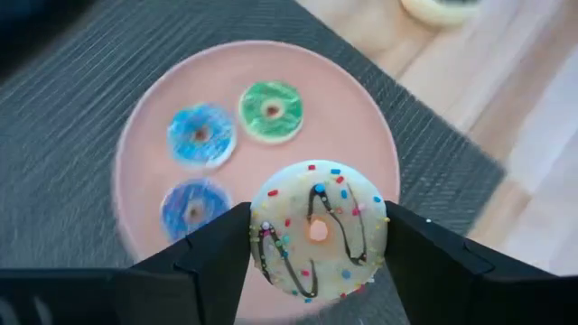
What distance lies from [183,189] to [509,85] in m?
0.303

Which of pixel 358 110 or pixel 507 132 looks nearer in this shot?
pixel 358 110

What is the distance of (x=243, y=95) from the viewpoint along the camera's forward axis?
0.724 ft

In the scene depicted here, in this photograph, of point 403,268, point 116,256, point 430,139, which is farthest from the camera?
point 430,139

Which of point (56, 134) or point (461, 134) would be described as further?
point (461, 134)

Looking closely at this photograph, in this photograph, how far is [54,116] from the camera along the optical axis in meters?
0.216

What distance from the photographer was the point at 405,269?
86 mm

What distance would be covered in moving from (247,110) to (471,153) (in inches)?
7.78

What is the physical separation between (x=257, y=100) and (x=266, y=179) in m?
0.059

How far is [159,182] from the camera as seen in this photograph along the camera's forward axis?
209 mm

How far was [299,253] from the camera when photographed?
0.098 meters

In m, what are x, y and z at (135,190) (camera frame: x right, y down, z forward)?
(-0.107, 0.017, 0.199)

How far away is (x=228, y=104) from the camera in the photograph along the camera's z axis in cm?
22.3

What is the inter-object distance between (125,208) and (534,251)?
0.323 metres

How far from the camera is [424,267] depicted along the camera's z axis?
7.5 cm

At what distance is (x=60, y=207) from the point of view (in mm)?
206

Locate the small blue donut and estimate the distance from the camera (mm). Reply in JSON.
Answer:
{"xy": [193, 207], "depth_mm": 199}

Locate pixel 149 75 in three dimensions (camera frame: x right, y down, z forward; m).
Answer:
(-0.113, -0.072, 0.231)
